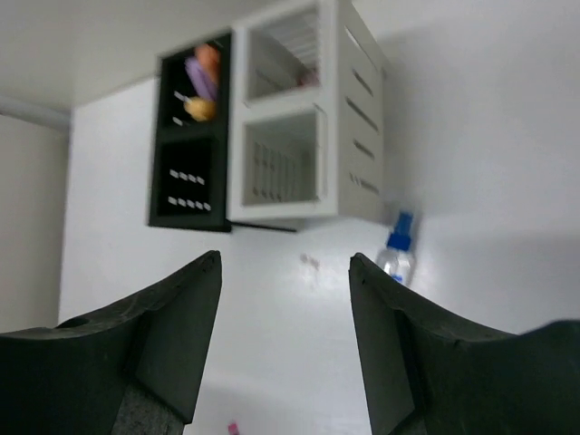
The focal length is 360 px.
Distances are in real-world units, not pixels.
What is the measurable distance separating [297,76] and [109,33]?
0.947 feet

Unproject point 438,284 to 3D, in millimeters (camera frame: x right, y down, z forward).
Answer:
(135, 67, 341)

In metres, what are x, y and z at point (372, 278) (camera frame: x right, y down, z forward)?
(0.024, 0.020, 0.112)

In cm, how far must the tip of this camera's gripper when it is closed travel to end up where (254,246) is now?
31.3

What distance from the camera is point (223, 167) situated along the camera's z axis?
325 mm

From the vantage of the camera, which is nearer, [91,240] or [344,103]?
[344,103]

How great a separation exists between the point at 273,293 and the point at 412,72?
11.69 inches

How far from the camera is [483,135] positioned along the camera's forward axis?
335mm

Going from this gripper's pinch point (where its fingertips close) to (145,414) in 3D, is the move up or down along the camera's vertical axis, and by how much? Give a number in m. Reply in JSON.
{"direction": "down", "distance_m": 0.025}

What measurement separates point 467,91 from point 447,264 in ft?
0.560

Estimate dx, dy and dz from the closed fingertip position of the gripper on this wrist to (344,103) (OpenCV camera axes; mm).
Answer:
(43, -108, 134)

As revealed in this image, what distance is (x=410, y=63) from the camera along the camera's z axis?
1.246 feet

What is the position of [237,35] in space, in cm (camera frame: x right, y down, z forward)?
(-5.7, -16.9, 33.4)

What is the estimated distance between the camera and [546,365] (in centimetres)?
3.6

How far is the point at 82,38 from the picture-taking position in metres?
0.493

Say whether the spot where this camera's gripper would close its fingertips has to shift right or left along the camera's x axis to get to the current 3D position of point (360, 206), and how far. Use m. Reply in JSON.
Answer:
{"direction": "right", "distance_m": 0.058}

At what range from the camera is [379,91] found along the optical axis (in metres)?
0.362

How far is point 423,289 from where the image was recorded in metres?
0.347

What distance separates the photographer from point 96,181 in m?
0.660

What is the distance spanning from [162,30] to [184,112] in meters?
0.170

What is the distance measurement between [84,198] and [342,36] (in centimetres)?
59.9

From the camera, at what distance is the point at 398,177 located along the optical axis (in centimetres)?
37.3

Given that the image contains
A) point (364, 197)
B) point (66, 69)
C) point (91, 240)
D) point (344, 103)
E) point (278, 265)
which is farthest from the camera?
point (91, 240)

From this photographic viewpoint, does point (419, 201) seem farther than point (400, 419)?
Yes

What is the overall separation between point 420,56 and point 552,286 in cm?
25.5

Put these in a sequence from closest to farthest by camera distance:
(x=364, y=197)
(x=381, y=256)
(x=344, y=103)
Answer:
(x=344, y=103) < (x=364, y=197) < (x=381, y=256)

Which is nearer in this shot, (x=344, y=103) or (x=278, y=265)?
(x=344, y=103)
